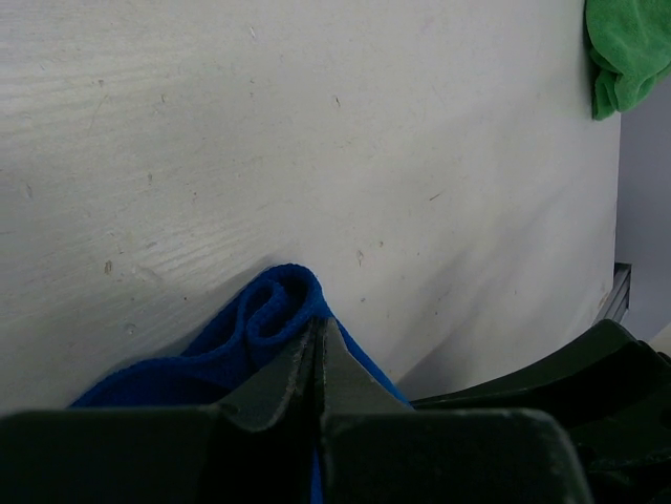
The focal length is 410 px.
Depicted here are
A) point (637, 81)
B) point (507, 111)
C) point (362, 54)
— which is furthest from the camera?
point (637, 81)

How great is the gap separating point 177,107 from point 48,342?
72mm

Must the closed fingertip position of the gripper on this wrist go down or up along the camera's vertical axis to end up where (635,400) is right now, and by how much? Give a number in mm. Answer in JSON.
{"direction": "down", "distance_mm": 36}

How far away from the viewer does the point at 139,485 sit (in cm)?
3.0

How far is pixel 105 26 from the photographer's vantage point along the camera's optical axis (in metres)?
0.10

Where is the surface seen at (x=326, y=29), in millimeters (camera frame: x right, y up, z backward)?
(-6, 84, -152)

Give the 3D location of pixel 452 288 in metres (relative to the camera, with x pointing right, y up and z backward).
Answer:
(0.066, -0.020, -0.244)

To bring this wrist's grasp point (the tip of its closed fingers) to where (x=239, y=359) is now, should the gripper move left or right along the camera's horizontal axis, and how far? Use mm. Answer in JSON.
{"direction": "left", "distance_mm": 24}

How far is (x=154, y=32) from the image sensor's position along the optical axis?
0.11m

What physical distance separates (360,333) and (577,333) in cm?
38.1

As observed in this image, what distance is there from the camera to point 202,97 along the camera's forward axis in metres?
0.12

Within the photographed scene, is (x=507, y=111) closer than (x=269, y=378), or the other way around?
(x=269, y=378)

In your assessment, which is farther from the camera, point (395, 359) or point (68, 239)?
point (395, 359)

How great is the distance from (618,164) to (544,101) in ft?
0.86

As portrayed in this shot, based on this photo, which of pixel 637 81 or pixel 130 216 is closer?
pixel 130 216

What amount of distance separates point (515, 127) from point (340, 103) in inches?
6.60

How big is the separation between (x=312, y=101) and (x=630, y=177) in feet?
1.79

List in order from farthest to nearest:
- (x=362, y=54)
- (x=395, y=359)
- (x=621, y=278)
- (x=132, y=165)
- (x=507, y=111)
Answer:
(x=621, y=278)
(x=507, y=111)
(x=395, y=359)
(x=362, y=54)
(x=132, y=165)

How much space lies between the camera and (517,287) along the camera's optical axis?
0.32 m

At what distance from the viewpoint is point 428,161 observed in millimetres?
209

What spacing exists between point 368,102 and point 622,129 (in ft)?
1.61

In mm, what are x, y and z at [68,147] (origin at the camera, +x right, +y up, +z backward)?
(-68, 27, -100)

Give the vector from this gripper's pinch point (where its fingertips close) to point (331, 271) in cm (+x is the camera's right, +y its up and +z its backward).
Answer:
(0.4, 1.8, -2.2)

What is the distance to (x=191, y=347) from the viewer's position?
128 millimetres

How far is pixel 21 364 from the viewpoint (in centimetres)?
9.9

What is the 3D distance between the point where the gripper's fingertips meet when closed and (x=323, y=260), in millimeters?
28

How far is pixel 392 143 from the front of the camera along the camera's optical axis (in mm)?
187
